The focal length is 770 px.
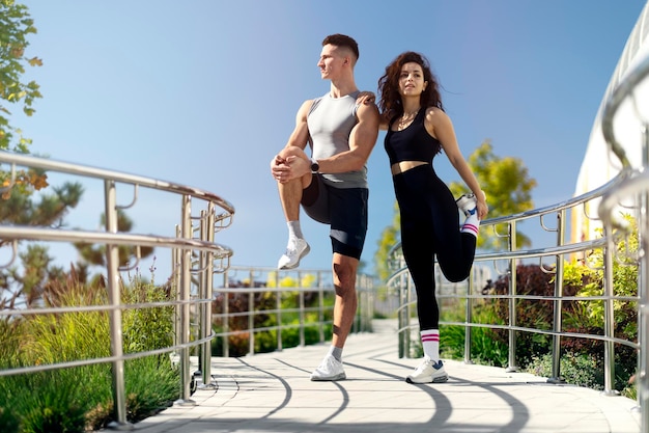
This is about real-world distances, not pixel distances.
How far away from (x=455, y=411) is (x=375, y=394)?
2.52ft

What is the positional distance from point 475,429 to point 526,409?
0.65 meters

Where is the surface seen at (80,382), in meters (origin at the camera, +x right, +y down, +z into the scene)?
(-1.33, 0.91, 4.22)

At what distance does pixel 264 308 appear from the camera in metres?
13.7

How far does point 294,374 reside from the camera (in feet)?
18.8

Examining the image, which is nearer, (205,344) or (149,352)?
(149,352)

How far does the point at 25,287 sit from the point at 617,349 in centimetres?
1451

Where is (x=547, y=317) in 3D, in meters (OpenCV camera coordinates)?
(2.17, 0.97, 7.48)

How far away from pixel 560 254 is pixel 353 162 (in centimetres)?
146

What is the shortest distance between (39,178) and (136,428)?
7.33 metres

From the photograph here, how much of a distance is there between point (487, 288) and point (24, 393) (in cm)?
629

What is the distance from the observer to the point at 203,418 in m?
3.65

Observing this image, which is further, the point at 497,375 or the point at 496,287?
the point at 496,287

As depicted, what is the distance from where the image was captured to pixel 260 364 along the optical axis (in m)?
6.77

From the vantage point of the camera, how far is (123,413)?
3408mm

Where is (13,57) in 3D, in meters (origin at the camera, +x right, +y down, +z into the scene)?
(-4.13, -2.11, 10.27)

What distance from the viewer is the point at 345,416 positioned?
362cm

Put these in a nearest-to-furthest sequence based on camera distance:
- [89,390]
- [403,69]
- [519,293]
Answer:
[89,390]
[403,69]
[519,293]

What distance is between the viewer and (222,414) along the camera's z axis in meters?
3.77

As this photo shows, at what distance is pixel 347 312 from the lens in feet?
16.7

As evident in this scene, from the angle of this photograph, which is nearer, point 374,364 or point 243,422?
point 243,422

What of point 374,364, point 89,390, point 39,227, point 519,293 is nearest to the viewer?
point 39,227

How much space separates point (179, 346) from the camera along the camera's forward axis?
3895 millimetres
